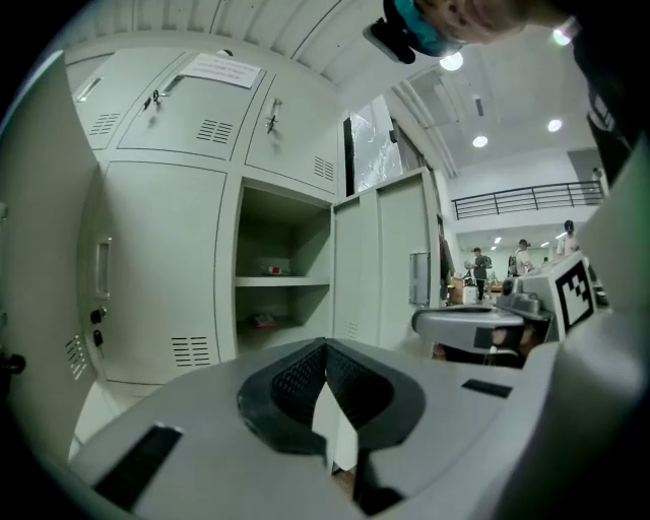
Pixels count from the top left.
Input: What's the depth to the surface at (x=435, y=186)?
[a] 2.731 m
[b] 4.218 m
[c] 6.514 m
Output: [b]
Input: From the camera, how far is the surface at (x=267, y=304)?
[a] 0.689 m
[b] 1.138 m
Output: [a]
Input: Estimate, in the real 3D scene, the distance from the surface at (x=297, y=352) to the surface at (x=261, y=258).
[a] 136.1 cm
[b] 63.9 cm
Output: [b]
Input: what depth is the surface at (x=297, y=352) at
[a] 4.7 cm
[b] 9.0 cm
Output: [b]
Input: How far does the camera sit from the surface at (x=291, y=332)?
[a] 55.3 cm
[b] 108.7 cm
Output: [a]
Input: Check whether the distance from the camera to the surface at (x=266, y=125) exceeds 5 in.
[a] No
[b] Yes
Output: [b]
